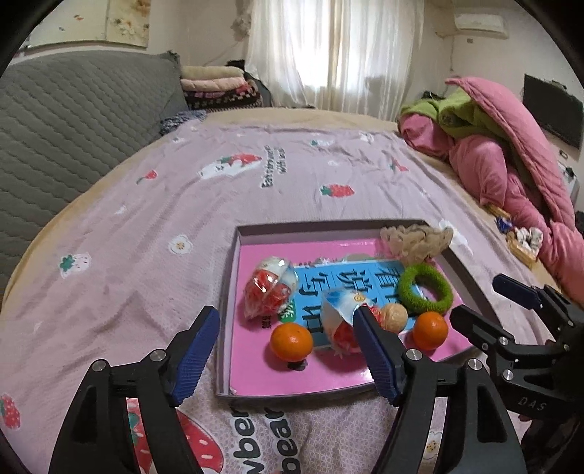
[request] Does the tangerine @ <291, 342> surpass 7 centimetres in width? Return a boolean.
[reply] False
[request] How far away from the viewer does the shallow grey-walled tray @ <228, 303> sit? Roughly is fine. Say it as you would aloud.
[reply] Twenty-two centimetres
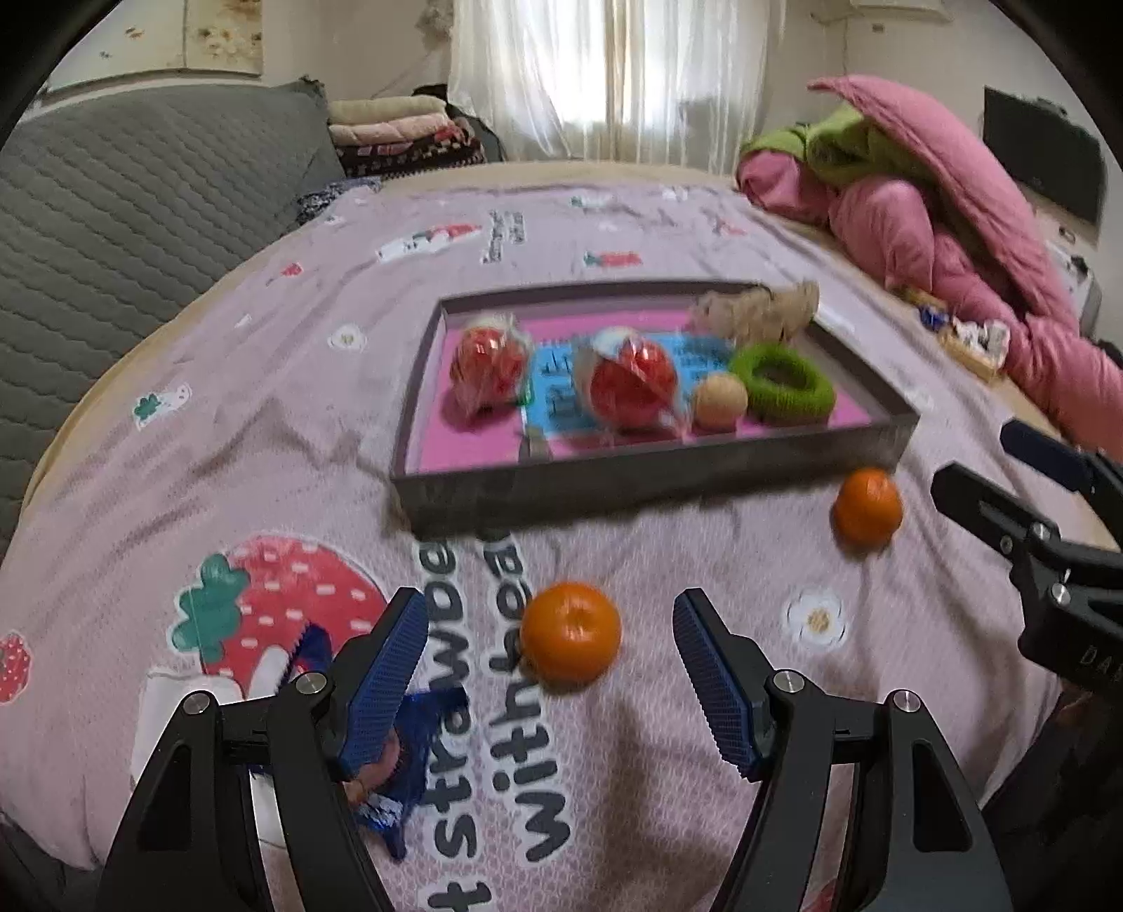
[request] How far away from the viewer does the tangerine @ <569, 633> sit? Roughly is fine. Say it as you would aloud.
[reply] Fifteen centimetres
